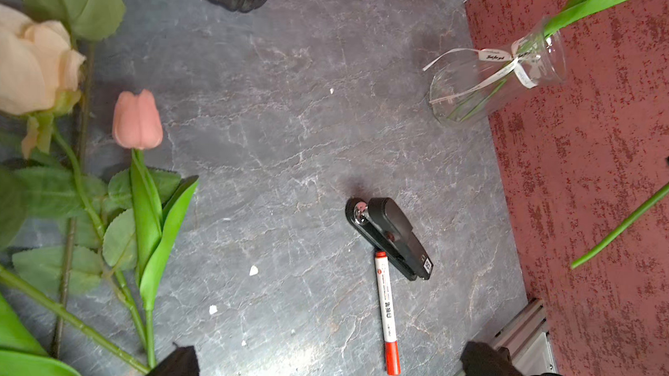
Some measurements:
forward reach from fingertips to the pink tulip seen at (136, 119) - 15.8 cm.
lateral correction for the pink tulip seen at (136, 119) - Left: 15.1 cm.
